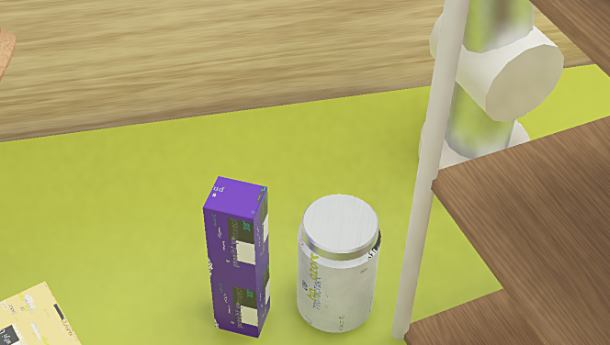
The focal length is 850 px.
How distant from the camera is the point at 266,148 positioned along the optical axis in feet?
3.407

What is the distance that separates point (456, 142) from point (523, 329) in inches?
9.36

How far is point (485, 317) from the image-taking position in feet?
2.813

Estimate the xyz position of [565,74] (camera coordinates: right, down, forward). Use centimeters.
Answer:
(35.3, -13.3, 114.8)

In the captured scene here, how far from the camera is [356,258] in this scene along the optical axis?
0.772 metres

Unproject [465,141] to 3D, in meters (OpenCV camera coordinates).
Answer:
(0.183, -0.035, 0.968)

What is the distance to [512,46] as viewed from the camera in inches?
33.66

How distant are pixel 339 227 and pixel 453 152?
26.2 centimetres

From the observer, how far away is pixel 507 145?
99.1 cm

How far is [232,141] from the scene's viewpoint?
3.430 feet

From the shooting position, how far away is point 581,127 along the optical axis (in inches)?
28.78

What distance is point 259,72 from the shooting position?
1066 millimetres

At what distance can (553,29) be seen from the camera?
1.121 meters

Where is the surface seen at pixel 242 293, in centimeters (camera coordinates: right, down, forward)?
(-5.8, 11.3, 79.9)
